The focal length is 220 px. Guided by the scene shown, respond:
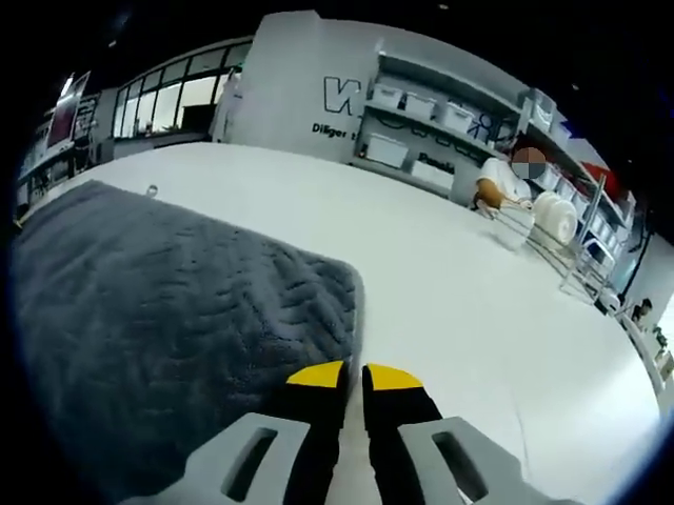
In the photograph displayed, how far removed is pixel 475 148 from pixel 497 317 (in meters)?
2.660

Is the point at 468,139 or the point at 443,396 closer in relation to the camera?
the point at 443,396

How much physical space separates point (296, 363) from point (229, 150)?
2.923 feet

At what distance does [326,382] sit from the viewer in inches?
3.36

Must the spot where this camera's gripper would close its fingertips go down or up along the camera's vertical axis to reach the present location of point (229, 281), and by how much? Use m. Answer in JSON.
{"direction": "up", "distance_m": 0.042}

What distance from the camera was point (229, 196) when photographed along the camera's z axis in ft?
0.968

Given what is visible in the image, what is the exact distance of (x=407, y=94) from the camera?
160.4cm

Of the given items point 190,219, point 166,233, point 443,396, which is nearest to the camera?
point 443,396

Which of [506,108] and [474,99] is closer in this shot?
[506,108]

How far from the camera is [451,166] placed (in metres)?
2.249

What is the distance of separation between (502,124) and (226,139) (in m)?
3.400

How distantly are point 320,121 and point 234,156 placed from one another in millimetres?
2061

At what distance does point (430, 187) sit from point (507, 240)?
64.65 inches

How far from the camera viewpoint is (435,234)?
1.295 ft

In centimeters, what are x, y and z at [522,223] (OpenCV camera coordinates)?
(46.7, -10.6, 46.3)

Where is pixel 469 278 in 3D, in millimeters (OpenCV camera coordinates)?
(162, 21, 272)

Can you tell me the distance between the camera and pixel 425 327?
168 millimetres

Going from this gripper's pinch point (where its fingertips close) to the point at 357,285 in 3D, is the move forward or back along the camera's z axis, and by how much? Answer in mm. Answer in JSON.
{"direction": "forward", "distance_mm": 51}

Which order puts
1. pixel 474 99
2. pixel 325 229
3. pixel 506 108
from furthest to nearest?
1. pixel 474 99
2. pixel 506 108
3. pixel 325 229

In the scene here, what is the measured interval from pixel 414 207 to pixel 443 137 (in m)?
2.214

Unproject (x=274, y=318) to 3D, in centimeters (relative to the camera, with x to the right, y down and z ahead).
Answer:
(-4.5, 3.3, 12.6)

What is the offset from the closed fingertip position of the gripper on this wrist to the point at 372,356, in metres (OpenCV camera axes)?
(0.003, 0.004, 0.006)

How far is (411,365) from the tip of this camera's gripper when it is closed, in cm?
3.2

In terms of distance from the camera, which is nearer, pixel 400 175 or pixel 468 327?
pixel 468 327

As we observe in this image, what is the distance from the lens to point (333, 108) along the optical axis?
2.125 metres

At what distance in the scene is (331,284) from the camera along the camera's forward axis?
0.170 meters

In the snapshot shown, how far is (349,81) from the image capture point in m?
1.932
